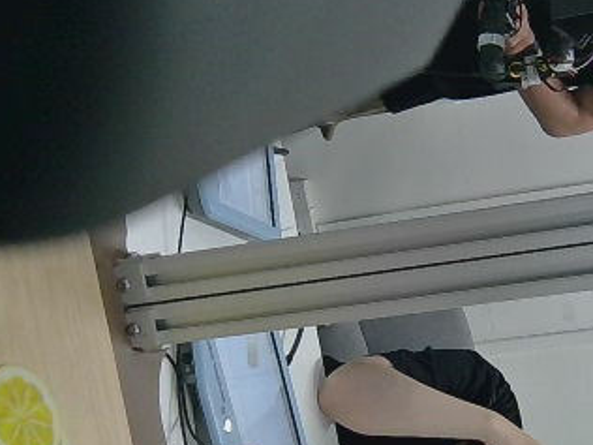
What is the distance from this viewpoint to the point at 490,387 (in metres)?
1.393

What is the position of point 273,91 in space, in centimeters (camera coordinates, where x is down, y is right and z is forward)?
(-1.0, -0.2, 6.7)

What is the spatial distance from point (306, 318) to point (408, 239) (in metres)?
0.090

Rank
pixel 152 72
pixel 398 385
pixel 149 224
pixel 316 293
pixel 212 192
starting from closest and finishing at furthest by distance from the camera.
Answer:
pixel 152 72
pixel 316 293
pixel 149 224
pixel 212 192
pixel 398 385

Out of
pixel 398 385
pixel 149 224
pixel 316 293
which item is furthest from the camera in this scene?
pixel 398 385

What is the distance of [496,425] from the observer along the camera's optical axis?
4.167ft

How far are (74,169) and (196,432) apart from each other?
892 millimetres

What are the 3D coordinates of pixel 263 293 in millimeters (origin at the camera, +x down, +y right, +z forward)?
(49, -22, 601)

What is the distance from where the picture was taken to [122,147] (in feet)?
0.211

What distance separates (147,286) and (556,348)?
6.636 ft

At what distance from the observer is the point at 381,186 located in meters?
2.543

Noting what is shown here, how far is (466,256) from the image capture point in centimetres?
55.7

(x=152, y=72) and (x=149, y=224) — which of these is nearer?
(x=152, y=72)

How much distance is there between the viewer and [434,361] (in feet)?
4.571

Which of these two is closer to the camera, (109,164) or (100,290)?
(109,164)

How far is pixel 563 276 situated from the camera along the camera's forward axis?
0.542 metres

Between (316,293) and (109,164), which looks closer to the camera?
(109,164)

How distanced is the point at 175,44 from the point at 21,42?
0.42 inches

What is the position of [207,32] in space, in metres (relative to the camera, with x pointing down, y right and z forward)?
(-0.013, -0.006, 0.063)

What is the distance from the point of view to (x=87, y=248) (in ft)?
1.918

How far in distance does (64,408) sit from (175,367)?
0.382m

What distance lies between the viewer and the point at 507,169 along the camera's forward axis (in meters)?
2.422
